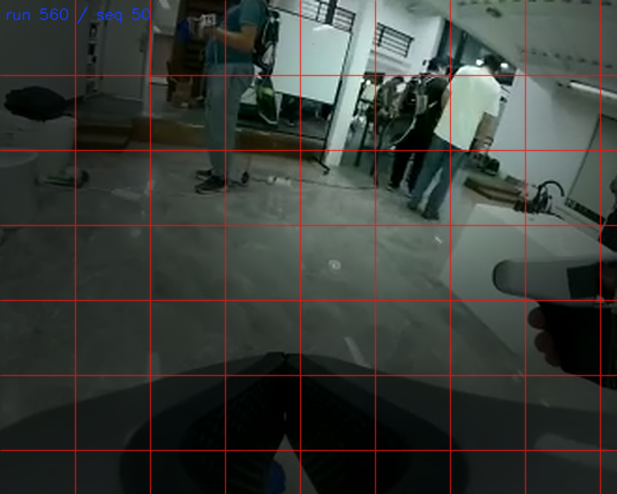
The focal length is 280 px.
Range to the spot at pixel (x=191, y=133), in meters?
Around 2.94 meters

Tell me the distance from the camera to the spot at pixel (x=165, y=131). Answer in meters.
Around 2.83 meters

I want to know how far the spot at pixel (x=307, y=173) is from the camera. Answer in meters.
Around 3.17 meters

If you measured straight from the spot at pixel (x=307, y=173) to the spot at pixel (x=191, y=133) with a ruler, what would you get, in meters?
Around 1.44 meters

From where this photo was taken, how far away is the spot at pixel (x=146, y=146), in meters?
Around 2.66 meters

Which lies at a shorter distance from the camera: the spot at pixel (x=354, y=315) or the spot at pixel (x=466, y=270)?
The spot at pixel (x=354, y=315)

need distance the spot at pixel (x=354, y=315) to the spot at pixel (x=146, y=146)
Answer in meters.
Around 2.75 meters

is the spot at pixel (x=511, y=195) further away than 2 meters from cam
Yes

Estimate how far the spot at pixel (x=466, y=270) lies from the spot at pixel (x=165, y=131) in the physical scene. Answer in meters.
Around 3.22 meters

